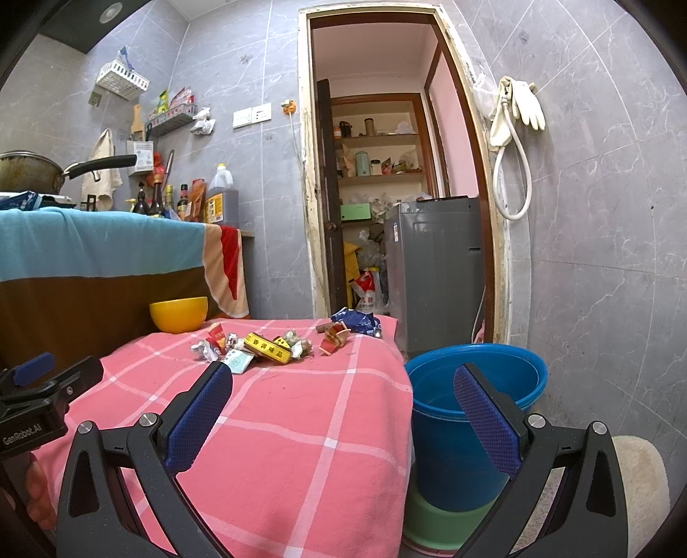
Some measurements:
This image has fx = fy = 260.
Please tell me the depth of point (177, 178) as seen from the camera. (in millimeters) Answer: approximately 931 mm
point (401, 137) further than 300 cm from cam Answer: nope
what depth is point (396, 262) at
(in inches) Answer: approximately 55.6 in
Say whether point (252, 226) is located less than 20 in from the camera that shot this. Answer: nope
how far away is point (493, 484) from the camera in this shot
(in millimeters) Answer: approximately 312 mm
